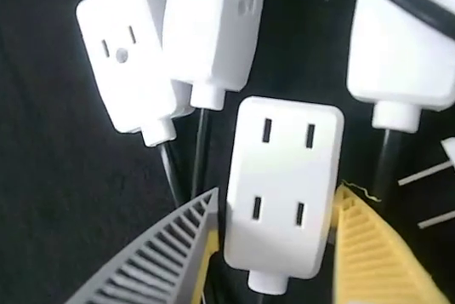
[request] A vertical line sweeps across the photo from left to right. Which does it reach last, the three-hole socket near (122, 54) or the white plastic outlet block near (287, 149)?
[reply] the white plastic outlet block
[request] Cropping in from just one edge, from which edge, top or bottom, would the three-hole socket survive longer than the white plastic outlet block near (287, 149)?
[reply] bottom
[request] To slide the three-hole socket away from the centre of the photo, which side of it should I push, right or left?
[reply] right
